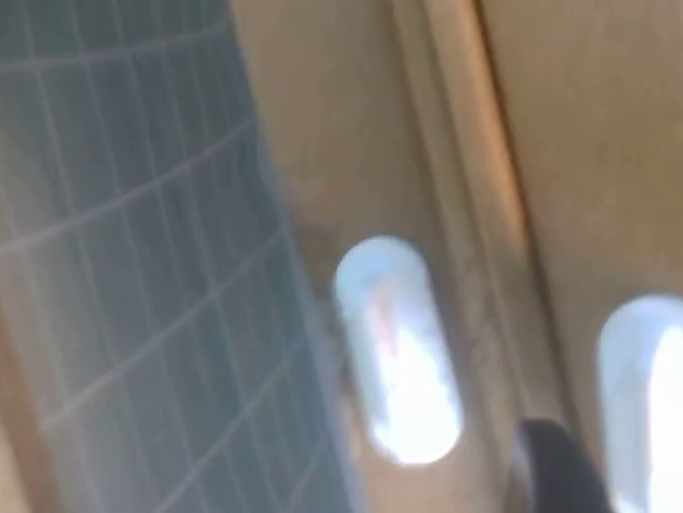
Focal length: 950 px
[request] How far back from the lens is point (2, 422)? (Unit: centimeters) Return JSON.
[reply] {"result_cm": 19.7}
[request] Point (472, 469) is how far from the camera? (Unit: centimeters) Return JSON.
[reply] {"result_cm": 16.5}
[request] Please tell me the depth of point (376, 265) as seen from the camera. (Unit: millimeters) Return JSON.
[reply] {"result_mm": 160}
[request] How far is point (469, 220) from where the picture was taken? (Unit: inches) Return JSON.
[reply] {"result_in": 6.1}
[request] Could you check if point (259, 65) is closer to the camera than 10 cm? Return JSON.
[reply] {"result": false}
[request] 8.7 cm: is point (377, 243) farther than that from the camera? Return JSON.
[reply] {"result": true}
